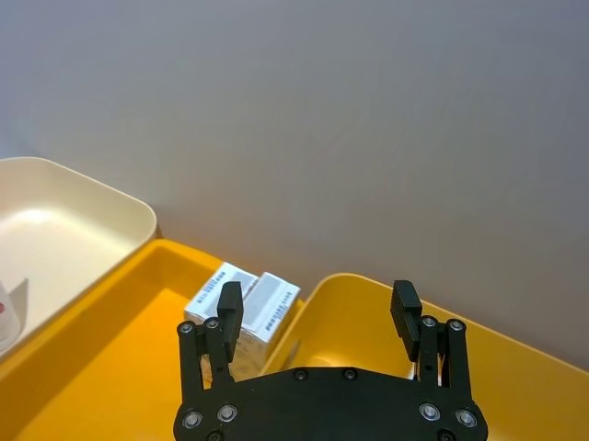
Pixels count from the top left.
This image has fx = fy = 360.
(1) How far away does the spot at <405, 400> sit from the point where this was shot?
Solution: 110 millimeters
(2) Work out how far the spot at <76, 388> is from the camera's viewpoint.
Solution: 323 millimeters
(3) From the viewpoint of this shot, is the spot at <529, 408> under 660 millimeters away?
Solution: yep
